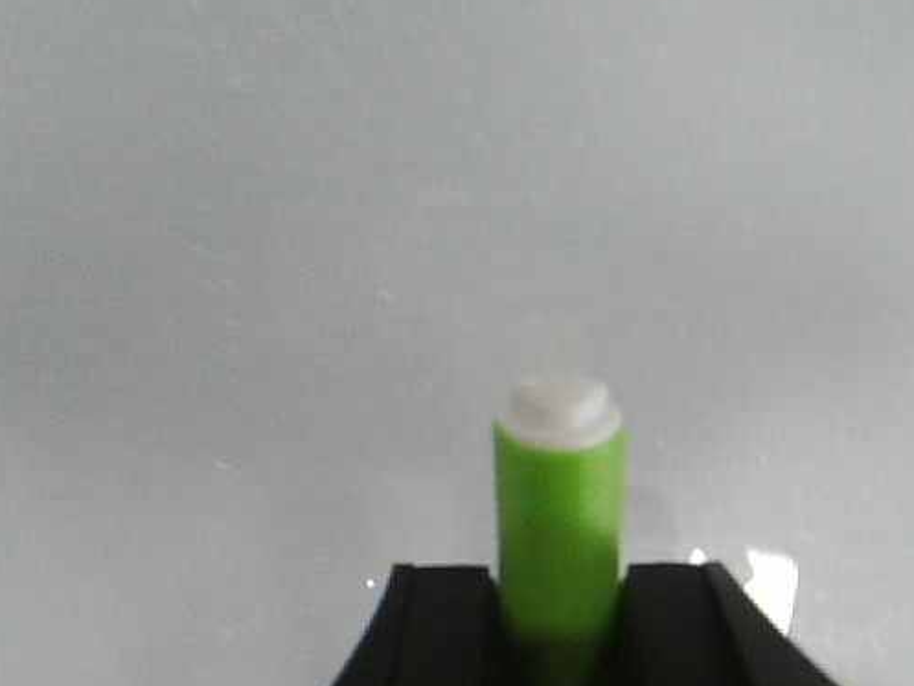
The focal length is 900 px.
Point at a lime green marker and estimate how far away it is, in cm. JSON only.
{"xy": [559, 523], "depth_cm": 9.8}
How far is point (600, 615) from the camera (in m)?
0.10
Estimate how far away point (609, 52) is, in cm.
14.3
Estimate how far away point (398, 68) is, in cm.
14.3
